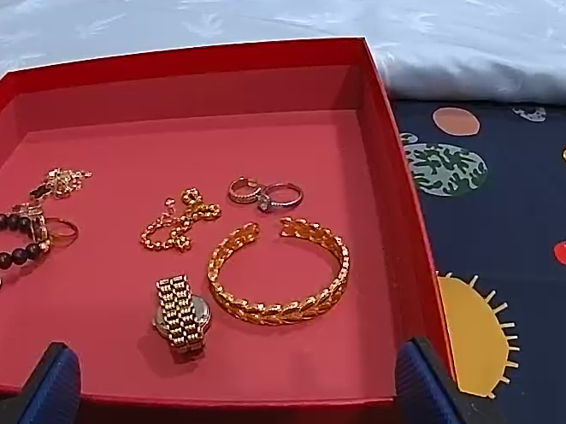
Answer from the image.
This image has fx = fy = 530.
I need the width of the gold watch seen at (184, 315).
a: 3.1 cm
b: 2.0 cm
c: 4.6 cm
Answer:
b: 2.0 cm
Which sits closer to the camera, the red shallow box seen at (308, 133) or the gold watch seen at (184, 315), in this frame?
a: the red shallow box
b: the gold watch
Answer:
b: the gold watch
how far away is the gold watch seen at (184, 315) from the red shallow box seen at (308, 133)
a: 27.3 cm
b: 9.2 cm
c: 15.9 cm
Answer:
c: 15.9 cm
